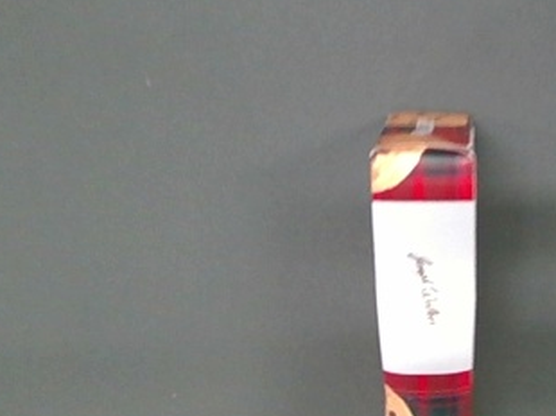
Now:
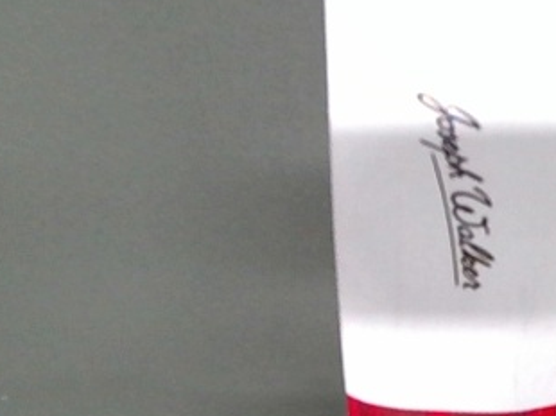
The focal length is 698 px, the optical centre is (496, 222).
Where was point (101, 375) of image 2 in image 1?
[233, 377]
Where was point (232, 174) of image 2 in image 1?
[307, 266]
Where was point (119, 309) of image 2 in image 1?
[244, 339]
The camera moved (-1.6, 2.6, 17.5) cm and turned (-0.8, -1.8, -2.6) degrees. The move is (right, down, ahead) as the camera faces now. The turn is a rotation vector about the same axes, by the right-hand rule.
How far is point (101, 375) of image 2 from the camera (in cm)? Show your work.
Same point in image 1: (233, 377)
Lens distortion: small
With the camera's turn undone = (233, 377) rotated by (0.8, 1.8, 2.6) degrees = (252, 354)
Disparity in x = 252 − 101 = 151 px
Pixels from centre = 252 − 496 = -244 px
Depth = (focal length × move right − pixels from centre × move ahead) / disparity = (698 × (-1.6) − (-244) × 17.5) / 151 = (-1116.8 − (-4270)) / 151 = 3153.2 / 151 = 20.9 cm
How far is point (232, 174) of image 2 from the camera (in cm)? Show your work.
Same point in image 1: (307, 266)
Lens distortion: small
With the camera's turn undone = (307, 266) rotated by (0.8, 1.8, 2.6) degrees = (329, 248)
Disparity in x = 329 − 232 = 97 px
Pixels from centre = 329 − 496 = -167 px
Depth = (focal length × move right − pixels from centre × move ahead) / disparity = (698 × (-1.6) − (-167) × 17.5) / 97 = (-1116.8 − (-2922.5)) / 97 = 1805.7 / 97 = 18.6 cm
